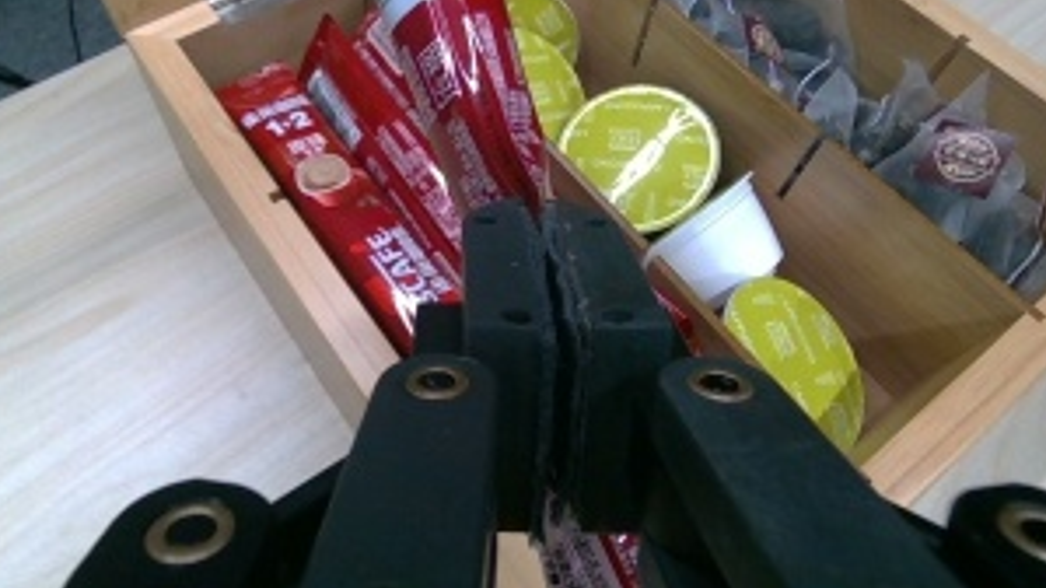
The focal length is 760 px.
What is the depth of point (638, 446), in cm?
8.1
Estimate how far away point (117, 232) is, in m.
0.281
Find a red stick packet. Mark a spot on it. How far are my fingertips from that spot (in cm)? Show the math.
Where the fingertips would meet: at (533, 278), depth ≈ 11.4 cm
Red stick packet: at (372, 250), depth ≈ 19.8 cm
Forward = object depth - fingertip depth = 19.8 - 11.4 = 8.4 cm
Right of the fingertips ≈ -3.5 cm
Down from the fingertips ≈ -0.2 cm
Distance = √(forward² + right² + down²) = √(8.4² + (-3.5)² + (-0.2)²) = 9.1 cm
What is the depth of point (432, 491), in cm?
5.9
